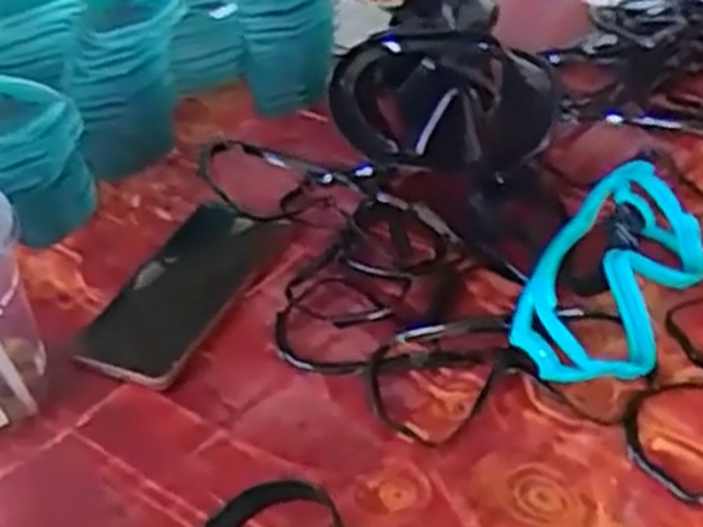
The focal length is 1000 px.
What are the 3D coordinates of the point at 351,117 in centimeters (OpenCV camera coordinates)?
(0.0, -10.7, 73.6)

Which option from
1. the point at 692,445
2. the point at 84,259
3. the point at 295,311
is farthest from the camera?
the point at 84,259

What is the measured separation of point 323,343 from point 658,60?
0.35m

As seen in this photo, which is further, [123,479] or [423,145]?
[423,145]

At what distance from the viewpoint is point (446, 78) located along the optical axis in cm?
72.5

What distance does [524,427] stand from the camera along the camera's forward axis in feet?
1.78

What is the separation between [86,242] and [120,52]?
134 mm

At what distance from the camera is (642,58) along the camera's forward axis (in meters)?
0.75

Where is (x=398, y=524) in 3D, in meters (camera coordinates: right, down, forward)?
(0.024, 0.135, 0.511)

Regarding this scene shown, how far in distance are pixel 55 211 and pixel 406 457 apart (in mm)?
314

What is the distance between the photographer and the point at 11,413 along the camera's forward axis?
1.916 feet

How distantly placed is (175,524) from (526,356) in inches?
8.32

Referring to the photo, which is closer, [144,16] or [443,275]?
[443,275]

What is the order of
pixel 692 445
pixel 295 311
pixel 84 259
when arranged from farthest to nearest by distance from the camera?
pixel 84 259, pixel 295 311, pixel 692 445

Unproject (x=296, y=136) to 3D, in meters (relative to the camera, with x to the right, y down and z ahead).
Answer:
(-0.043, -0.102, 0.809)

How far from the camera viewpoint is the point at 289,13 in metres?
0.74

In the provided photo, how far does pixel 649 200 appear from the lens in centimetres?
64.5

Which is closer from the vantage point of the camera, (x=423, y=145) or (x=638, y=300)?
(x=638, y=300)

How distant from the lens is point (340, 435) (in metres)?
0.55

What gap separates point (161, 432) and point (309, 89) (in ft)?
1.09

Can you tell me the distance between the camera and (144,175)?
0.75 meters

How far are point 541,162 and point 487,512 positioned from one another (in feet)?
0.89

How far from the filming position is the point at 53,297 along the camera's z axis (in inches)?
25.98
